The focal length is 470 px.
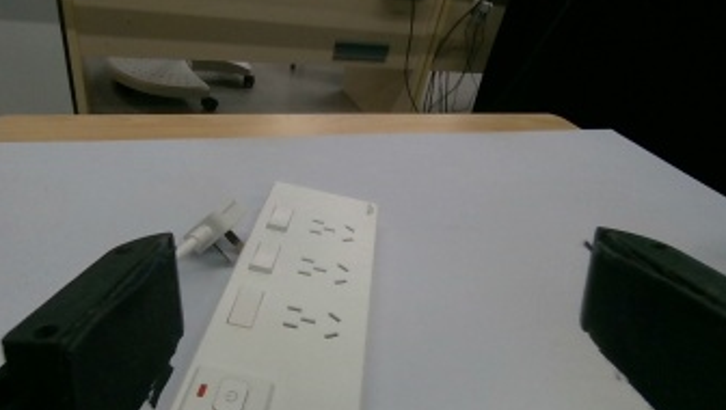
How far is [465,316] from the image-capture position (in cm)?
32.9

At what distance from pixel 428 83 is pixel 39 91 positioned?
133.1 cm

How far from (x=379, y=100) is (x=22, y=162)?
70.37 inches

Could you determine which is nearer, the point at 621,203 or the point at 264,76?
the point at 621,203

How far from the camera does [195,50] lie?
1.435 m

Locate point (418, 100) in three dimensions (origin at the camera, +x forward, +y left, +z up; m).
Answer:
(1.895, -0.214, 0.413)

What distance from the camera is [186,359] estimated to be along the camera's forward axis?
247 millimetres

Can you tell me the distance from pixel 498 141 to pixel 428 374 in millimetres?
397

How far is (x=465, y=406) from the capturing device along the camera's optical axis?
10.47 inches

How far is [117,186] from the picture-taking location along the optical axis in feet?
1.168

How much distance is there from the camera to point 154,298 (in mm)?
80

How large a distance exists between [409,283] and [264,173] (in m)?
0.169

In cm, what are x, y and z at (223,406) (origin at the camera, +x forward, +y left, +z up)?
(20.3, 6.3, -9.1)

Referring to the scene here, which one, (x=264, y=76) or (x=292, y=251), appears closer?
(x=292, y=251)

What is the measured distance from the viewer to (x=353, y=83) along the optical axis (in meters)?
2.245

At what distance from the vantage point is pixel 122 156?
1.280 feet

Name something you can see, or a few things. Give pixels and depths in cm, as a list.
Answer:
- power button (230, 402): 20.5 cm
- rocker switch (245, 309): 25.4 cm

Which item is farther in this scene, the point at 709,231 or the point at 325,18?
the point at 325,18
